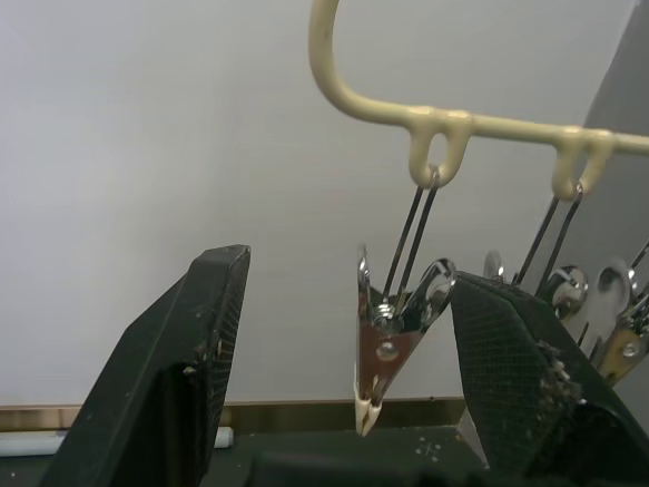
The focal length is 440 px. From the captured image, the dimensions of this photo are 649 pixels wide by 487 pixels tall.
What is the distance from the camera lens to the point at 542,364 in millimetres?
68

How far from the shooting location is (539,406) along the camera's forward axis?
0.068 m

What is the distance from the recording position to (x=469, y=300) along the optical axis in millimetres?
100

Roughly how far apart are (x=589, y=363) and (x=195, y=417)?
0.061 m

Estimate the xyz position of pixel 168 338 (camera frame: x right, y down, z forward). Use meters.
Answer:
(-0.024, 0.015, 0.067)

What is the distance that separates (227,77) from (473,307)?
0.498 metres

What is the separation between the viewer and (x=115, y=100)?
51.7 cm

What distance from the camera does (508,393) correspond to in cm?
7.7

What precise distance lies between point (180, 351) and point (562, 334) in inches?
2.43

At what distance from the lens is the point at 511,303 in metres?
0.081

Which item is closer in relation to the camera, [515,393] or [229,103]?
[515,393]

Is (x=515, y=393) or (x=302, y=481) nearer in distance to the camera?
(x=302, y=481)

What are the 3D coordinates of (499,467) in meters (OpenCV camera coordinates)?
(0.031, 0.039, 0.076)

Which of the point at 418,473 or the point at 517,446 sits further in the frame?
the point at 517,446

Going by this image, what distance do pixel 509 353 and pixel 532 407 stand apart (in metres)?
0.011

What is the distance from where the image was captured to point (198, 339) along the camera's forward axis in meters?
0.066

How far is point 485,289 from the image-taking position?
0.305ft

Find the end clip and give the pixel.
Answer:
(389, 337)
